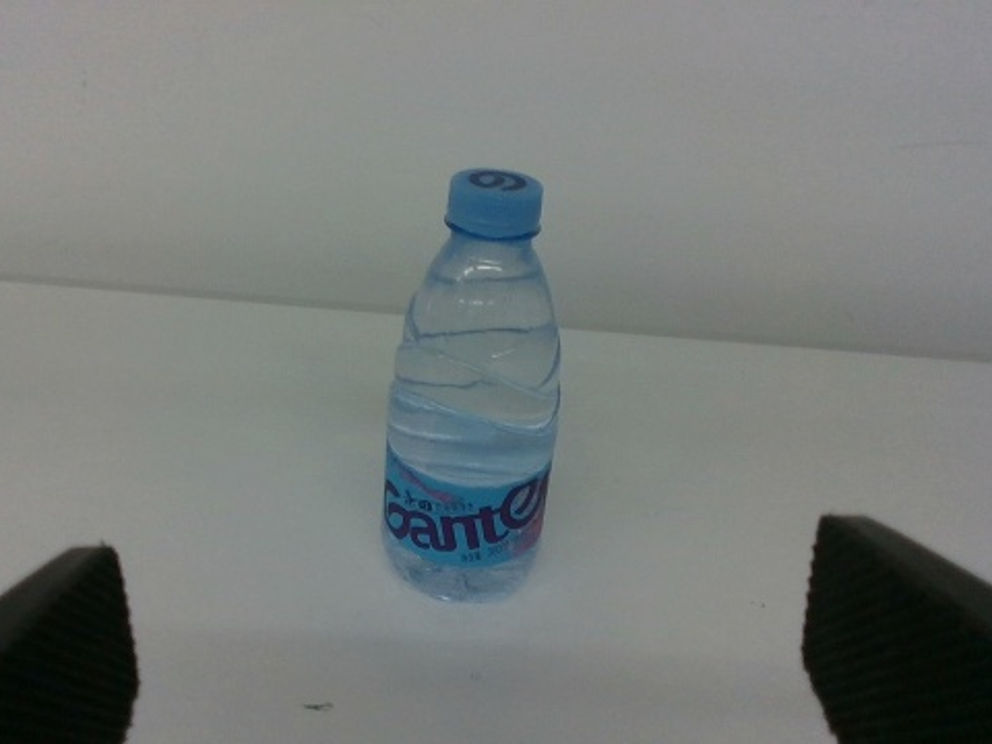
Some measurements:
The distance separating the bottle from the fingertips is 21.2 cm.
